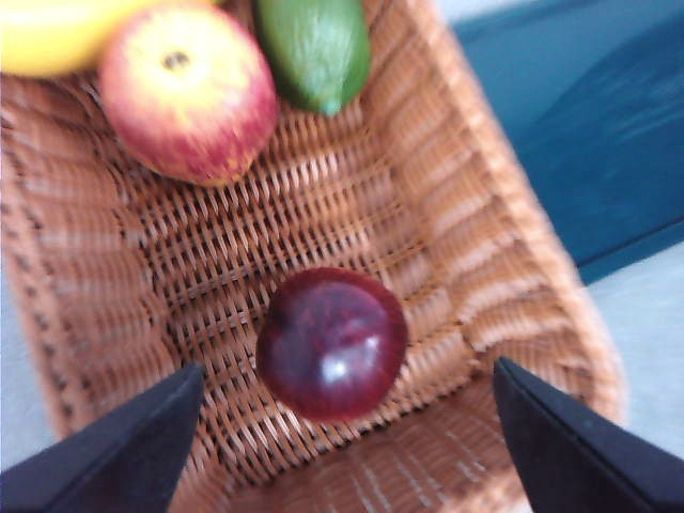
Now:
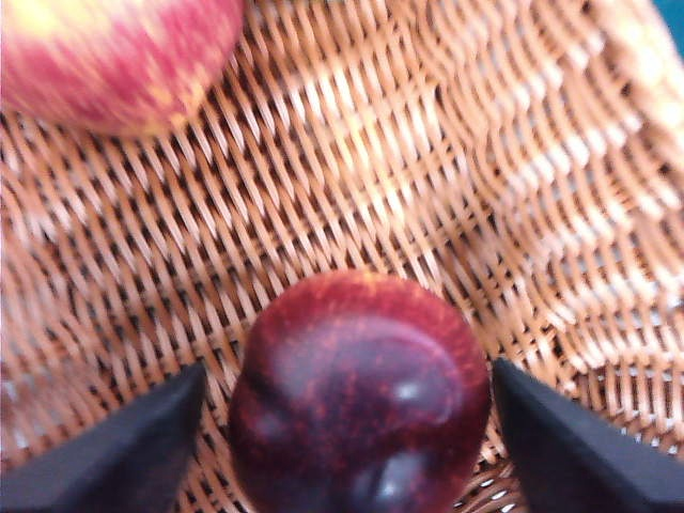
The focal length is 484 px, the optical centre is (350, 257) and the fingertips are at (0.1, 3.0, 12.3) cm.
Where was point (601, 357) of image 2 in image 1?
[493, 338]
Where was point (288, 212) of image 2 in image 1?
[294, 237]
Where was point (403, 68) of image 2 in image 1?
[371, 155]
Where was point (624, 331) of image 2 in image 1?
[503, 319]
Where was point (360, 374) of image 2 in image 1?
[334, 306]
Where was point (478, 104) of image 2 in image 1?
[414, 179]
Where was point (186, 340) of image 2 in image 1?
[225, 315]
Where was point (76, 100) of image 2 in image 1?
[190, 163]
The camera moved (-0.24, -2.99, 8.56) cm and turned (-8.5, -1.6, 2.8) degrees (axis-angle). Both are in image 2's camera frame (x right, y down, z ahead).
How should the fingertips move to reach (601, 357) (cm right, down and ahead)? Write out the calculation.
In image 1: (493, 338)
Lens distortion: small
Without the rotation = (493, 338) rotated by (8.5, 1.6, -2.8) degrees = (508, 259)
Shift in y = 259 - 357 = -98 px
Pixels from centre = 259 - 257 = 2 px
Depth = (focal length × move down - pixels from centre × move ahead) / shift = (484 × (-2.99) - 2 × 8.56) / (-98) = (-1447.16 - 17.12) / (-98) = -1464.28 / (-98) = 14.9 cm
Right of the camera = (x - centre x) × depth / focal length = (601 - 350) × 14.9 / 484 = 7.7 cm
Down from the camera = (y - centre y) × depth / focal length = (357 - 257) × 14.9 / 484 = 3.1 cm
Offset = (right, down, depth) - fingertips = (7.7, 3.1, 14.9) - (0.1, 3.0, 12.3) = (7.6, 0.1, 2.6) cm
Between the fingers? no
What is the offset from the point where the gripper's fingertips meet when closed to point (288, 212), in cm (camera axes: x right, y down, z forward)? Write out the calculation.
In image 1: (294, 237)
Lens distortion: small
Without the rotation = (294, 237) rotated by (8.5, 1.6, -2.8) degrees = (304, 167)
Shift in y = 167 - 212 = -45 px
Pixels from centre = 167 - 257 = -90 px
Depth = (focal length × move down - pixels from centre × move ahead) / shift = (484 × (-2.99) - (-90) × 8.56) / (-45) = (-1447.16 - (-770.4)) / (-45) = -676.76 / (-45) = 15.0 cm
Right of the camera = (x - centre x) × depth / focal length = (288 - 350) × 15.0 / 484 = -1.9 cm
Down from the camera = (y - centre y) × depth / focal length = (212 - 257) × 15.0 / 484 = -1.4 cm
Offset = (right, down, depth) - fingertips = (-1.9, -1.4, 15.0) - (0.1, 3.0, 12.3) = (-2.0, -4.4, 2.7) cm
Between the fingers? no
